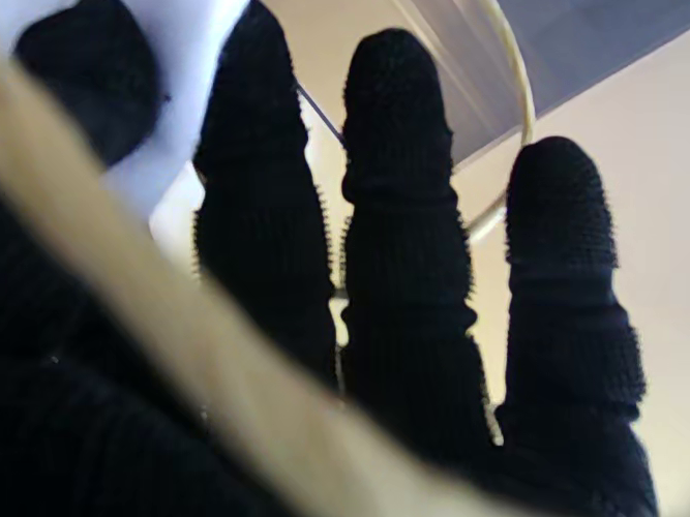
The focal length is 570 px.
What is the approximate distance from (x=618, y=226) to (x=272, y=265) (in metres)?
0.47

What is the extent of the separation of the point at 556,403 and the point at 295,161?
2.56 inches

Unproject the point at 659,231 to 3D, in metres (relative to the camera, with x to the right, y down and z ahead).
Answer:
(0.259, -0.025, 0.504)

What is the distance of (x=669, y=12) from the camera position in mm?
453

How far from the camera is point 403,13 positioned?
0.46 metres

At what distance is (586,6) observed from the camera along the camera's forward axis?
45.3 centimetres

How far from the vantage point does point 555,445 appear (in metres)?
0.11

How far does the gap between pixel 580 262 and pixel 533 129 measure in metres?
0.40

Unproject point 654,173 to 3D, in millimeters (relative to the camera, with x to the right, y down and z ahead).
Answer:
(250, -71, 490)

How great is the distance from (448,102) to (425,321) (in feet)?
1.33

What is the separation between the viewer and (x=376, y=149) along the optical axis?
0.10 meters

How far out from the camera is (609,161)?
489 millimetres

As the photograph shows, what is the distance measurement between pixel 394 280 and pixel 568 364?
0.116ft

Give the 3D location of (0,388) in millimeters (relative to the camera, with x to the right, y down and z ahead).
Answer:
(-33, 13, 52)

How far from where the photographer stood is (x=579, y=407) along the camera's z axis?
0.360 ft

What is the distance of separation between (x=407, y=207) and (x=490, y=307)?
44.1 centimetres

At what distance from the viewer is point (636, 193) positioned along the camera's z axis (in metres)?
0.50

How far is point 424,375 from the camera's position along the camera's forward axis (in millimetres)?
105
